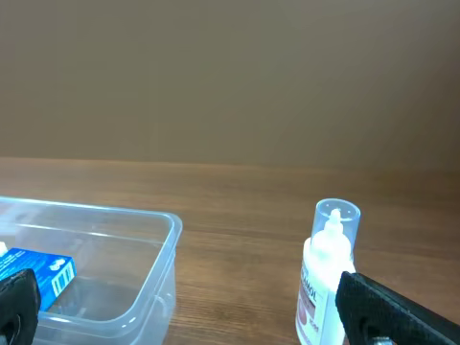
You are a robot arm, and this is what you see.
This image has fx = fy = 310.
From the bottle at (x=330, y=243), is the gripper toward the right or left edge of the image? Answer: left
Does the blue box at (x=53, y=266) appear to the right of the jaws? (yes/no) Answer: no
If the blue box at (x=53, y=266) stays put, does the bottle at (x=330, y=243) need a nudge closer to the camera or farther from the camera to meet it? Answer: farther
